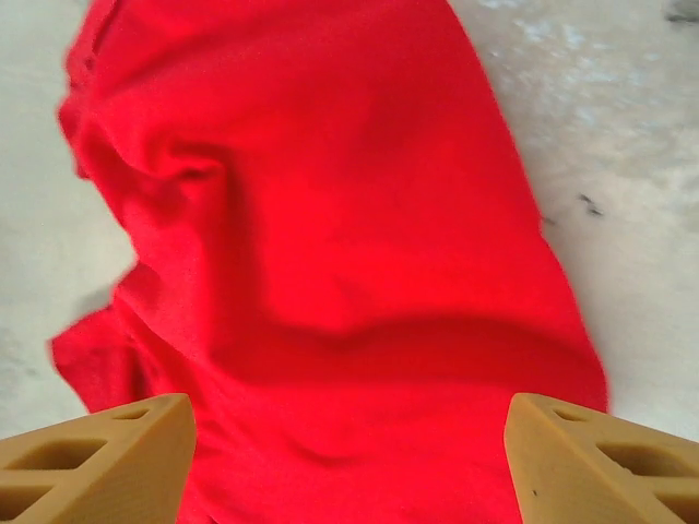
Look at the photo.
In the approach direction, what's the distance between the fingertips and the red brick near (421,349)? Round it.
Can't see any red brick.

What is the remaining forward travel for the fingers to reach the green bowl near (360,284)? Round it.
Green bowl not visible.

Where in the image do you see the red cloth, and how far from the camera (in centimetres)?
(328,240), 17 cm

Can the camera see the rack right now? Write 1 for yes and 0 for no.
0

